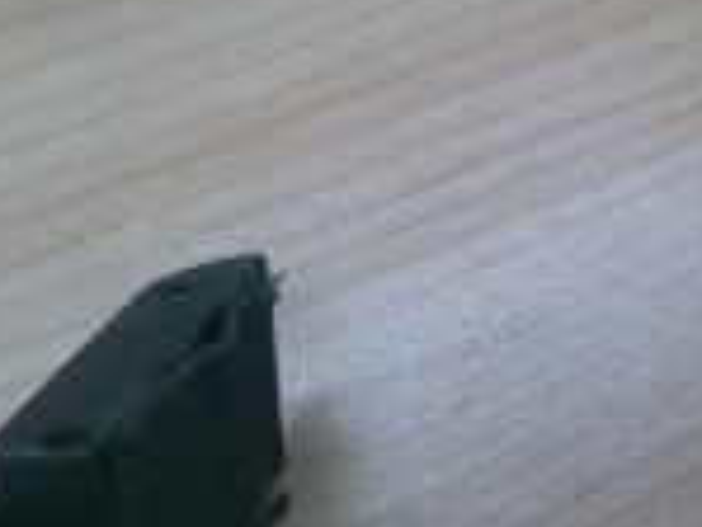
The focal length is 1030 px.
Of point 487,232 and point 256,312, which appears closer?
point 256,312

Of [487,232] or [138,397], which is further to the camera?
[487,232]

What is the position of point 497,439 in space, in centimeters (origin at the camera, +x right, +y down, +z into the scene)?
(1.5, 1.8, 10.5)

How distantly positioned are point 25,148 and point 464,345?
0.196 feet

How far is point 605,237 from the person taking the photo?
0.378 feet

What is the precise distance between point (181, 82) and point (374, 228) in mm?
33

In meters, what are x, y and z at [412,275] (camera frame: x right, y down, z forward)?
(0.007, 0.001, 0.116)

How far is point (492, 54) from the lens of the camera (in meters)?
0.130

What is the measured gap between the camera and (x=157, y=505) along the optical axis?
0.227ft

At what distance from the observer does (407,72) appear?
13.0 cm

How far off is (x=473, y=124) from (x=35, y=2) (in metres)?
0.062

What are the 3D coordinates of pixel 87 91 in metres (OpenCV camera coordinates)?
(-0.032, -0.022, 0.135)

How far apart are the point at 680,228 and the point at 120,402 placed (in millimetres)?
71

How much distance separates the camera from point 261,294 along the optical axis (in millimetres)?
88

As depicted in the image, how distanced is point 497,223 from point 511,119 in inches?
0.59

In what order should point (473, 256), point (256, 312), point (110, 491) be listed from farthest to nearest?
point (473, 256)
point (256, 312)
point (110, 491)

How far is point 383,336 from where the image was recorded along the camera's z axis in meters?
0.113

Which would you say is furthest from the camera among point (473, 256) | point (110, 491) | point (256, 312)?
point (473, 256)

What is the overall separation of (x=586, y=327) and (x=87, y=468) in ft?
0.206

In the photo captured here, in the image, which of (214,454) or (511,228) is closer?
(214,454)

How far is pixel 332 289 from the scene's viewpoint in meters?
0.117

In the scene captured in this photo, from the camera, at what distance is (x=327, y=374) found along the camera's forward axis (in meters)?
0.112

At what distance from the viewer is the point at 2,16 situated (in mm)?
143
